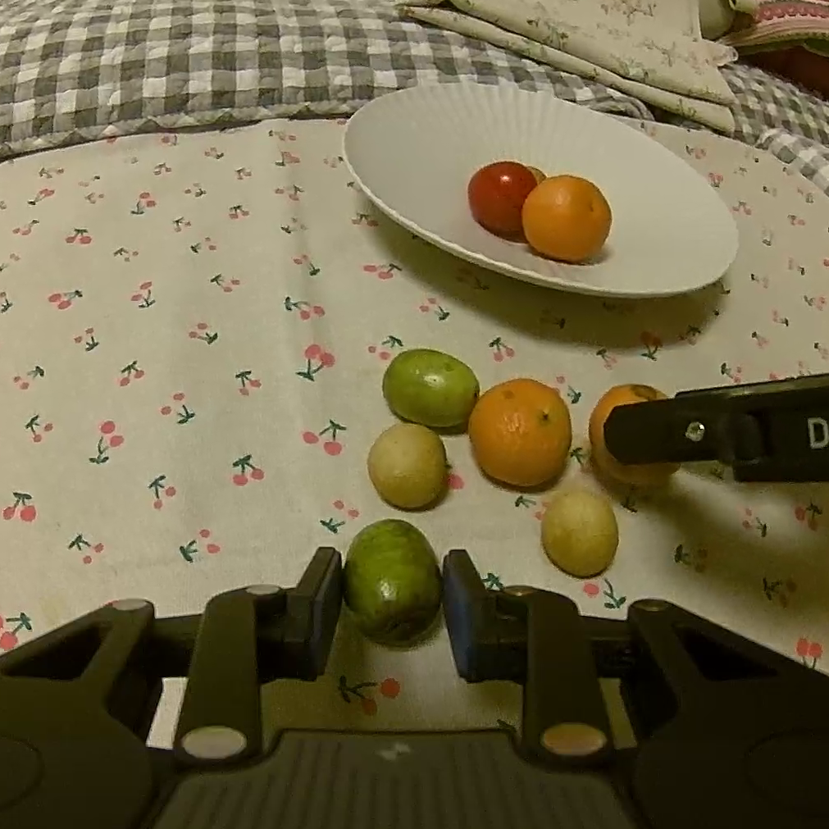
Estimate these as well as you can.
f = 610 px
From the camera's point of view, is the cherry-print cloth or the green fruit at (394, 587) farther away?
cherry-print cloth
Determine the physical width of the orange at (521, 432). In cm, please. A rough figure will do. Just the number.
4
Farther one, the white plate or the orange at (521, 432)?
white plate
